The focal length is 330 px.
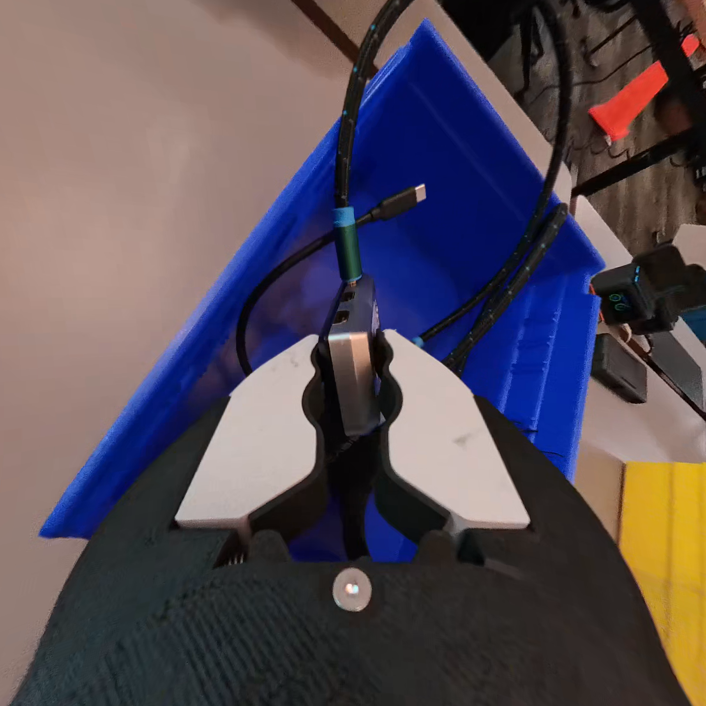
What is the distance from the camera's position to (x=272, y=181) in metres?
0.24

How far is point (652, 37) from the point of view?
45.78 inches

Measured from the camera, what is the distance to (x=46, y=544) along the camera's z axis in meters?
0.15

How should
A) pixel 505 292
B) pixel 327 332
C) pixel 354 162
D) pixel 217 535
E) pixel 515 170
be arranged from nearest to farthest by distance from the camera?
pixel 217 535 → pixel 327 332 → pixel 505 292 → pixel 515 170 → pixel 354 162

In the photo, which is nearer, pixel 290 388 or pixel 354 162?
pixel 290 388

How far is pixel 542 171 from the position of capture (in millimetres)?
450

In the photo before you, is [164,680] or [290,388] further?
[290,388]

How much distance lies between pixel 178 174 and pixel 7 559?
0.21 meters

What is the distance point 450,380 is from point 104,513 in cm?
12.5

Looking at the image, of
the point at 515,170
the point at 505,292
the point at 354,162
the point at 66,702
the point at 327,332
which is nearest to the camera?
the point at 66,702

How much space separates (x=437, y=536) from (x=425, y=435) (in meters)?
0.03

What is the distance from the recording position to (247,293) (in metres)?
0.15

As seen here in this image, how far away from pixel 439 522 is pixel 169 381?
0.09 metres

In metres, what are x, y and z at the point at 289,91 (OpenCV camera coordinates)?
(-0.048, -0.200, 0.257)

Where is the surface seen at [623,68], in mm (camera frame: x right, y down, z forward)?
(2395, -2508, 2974)

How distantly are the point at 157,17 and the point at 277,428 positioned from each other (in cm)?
28.4

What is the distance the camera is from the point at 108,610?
0.05m

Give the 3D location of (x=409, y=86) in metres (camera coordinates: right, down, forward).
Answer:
(0.035, -0.166, 0.209)

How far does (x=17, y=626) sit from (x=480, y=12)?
86.52 inches

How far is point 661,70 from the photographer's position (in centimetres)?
219.4

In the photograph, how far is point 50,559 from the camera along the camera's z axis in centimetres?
15.0

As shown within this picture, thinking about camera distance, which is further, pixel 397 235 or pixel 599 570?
pixel 397 235

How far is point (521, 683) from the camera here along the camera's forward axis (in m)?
0.04
